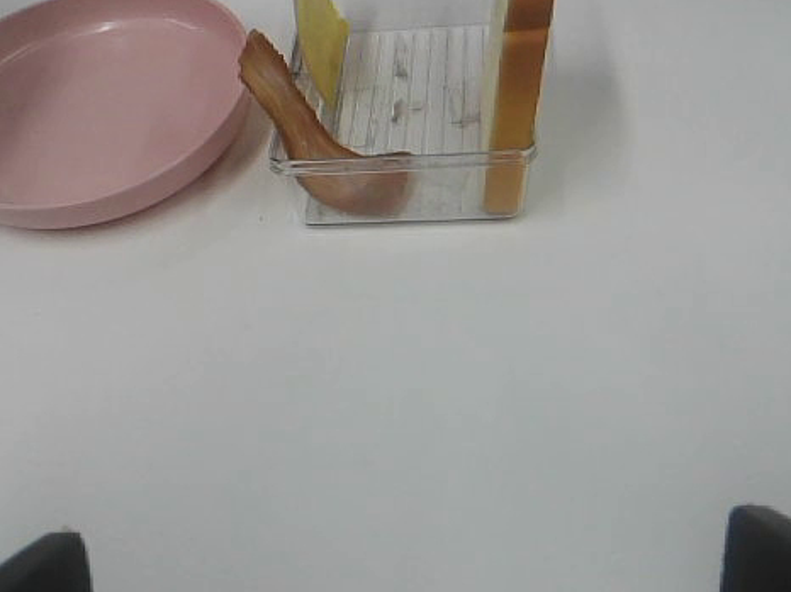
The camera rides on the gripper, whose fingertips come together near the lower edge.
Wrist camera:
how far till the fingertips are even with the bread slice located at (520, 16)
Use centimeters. 28.0
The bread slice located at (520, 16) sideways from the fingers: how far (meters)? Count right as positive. 0.058
